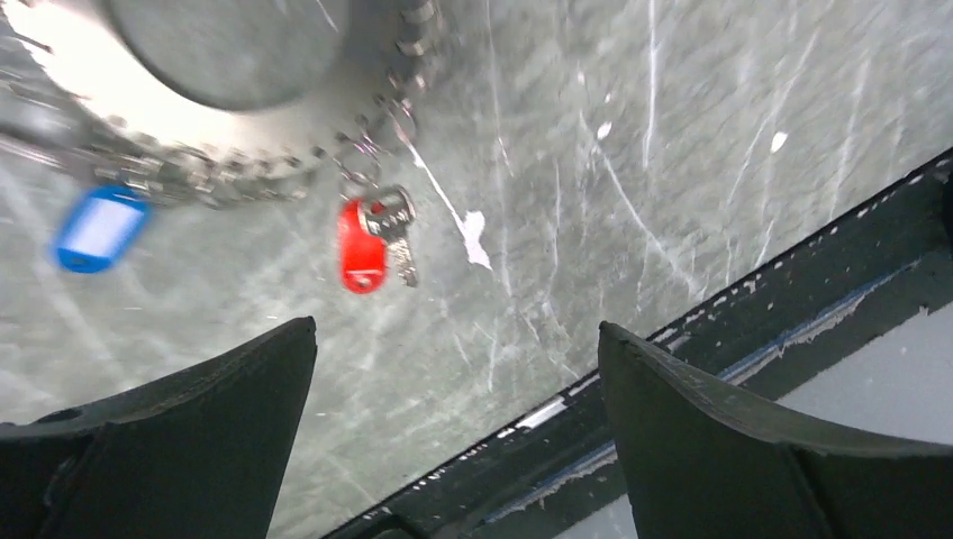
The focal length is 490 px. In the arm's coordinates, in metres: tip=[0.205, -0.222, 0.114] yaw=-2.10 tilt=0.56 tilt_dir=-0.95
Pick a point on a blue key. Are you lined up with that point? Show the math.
Blue key: at (99, 227)
Going straight down, the gripper lands at: (413, 235)
Gap right in the picture ≈ -0.131 m
Gap up in the picture ≈ 0.014 m
Picture right, in the arm's axes = (cos(yaw), sin(yaw)) = (cos(-2.10), sin(-2.10)) = (-0.505, -0.863)
Picture up, in the arm's axes = (-sin(yaw), cos(yaw)) = (0.863, -0.505)
Move = gap right × picture right + gap up × picture up = -0.131 × (-0.505, -0.863) + 0.014 × (0.863, -0.505) = (0.078, 0.106) m
Target = tip + move = (0.205, -0.222) + (0.078, 0.106) = (0.283, -0.116) m
Length of the move = √(0.078² + 0.106²) = 0.132 m
Lined up (within 0.02 m)? 0.132 ≥ 0.02, so no
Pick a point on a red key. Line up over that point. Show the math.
Red key: at (362, 245)
Going straight down, the gripper lands at: (413, 235)
Gap right in the picture ≈ -0.024 m
Gap up in the picture ≈ -0.004 m
Picture right, in the arm's axes = (cos(yaw), sin(yaw)) = (cos(-2.10), sin(-2.10)) = (-0.505, -0.863)
Picture up, in the arm's axes = (-sin(yaw), cos(yaw)) = (0.863, -0.505)
Move = gap right × picture right + gap up × picture up = -0.024 × (-0.505, -0.863) + (-0.004) × (0.863, -0.505) = (0.009, 0.023) m
Target = tip + move = (0.205, -0.222) + (0.009, 0.023) = (0.214, -0.199) m
Length of the move = √(0.009² + 0.023²) = 0.025 m
Lined up before the move (within 0.02 m)? 0.025 ≥ 0.02, so no
